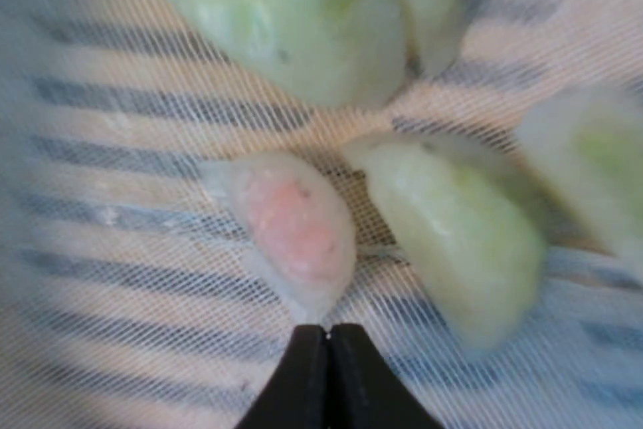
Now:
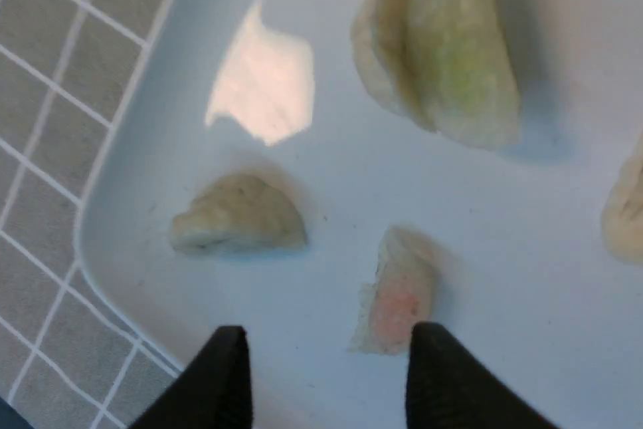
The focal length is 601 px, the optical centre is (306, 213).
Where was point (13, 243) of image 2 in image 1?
out of view
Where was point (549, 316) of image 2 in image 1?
out of view
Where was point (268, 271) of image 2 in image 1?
out of view
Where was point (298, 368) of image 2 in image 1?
out of view
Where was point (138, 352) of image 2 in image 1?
out of view
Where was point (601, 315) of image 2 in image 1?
out of view
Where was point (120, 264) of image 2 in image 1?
out of view
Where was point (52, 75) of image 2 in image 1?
out of view
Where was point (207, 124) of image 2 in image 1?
out of view
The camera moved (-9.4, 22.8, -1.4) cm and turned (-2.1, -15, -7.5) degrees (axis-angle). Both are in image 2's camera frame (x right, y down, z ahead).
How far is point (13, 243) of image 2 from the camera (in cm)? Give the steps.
Same point in image 1: out of view, so can't triangulate
Depth ≈ 30.2 cm
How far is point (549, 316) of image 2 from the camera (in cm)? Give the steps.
Same point in image 1: out of view, so can't triangulate
Depth ≈ 21.1 cm
